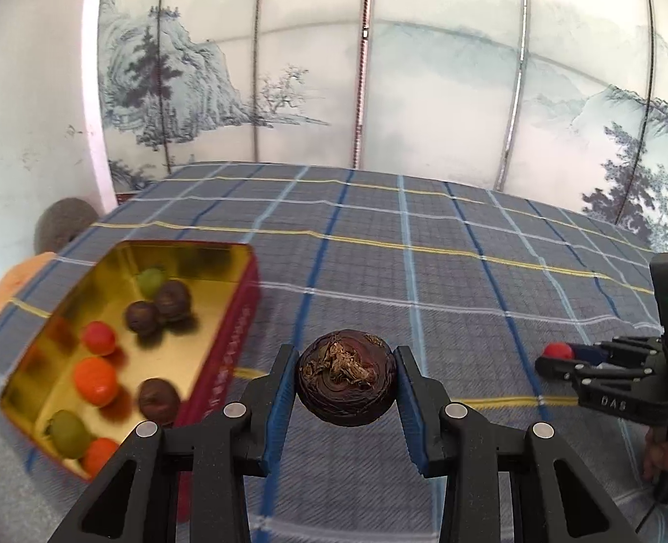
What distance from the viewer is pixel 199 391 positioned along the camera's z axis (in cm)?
15.4

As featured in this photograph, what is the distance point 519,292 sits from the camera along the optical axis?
0.311 m

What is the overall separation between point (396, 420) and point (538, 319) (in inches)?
8.08

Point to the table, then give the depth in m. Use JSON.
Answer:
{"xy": [440, 256], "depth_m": 0.366}

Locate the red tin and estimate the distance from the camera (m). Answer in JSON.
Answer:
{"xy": [233, 334], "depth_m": 0.213}

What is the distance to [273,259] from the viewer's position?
34.7cm

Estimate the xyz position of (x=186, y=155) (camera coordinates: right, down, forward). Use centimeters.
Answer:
(-70.6, -55.1, 123.7)

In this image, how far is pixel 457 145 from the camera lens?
85.4 cm

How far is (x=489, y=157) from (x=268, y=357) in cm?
94.9

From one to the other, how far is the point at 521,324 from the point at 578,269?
218 millimetres

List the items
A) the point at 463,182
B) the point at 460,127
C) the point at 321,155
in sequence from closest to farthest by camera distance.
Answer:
the point at 460,127
the point at 463,182
the point at 321,155

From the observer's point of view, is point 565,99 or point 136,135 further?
point 136,135

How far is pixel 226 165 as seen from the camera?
0.675m

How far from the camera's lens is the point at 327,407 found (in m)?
0.094

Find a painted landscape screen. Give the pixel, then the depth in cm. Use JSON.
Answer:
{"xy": [391, 65], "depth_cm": 74.9}

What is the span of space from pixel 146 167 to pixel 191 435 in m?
1.665

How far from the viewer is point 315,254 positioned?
0.357 m

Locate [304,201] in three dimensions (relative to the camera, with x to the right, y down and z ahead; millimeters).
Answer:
(-49, -116, 489)

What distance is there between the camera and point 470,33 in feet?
2.062

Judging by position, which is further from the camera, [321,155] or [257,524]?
[321,155]
